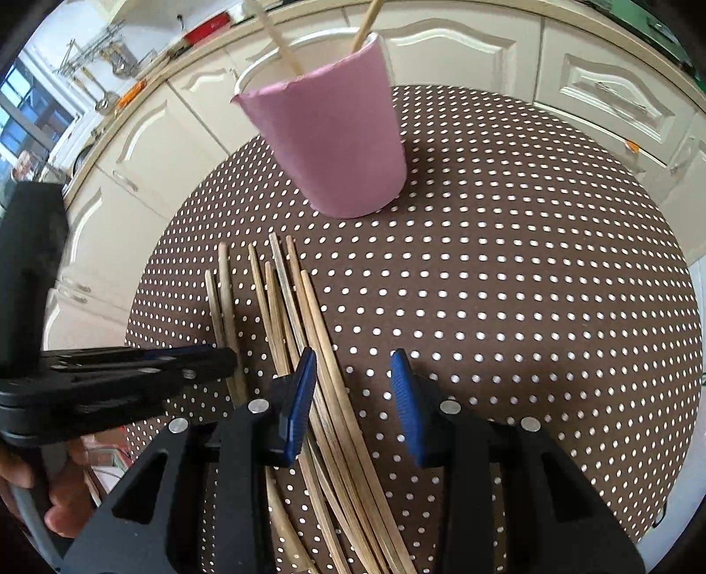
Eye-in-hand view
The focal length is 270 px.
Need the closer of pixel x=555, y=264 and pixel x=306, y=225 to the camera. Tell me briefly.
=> Going with pixel x=555, y=264.
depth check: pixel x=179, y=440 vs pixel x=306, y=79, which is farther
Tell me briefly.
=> Pixel x=306, y=79 is the more distant one.
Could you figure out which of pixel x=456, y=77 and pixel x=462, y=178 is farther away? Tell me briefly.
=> Pixel x=456, y=77 is deeper.
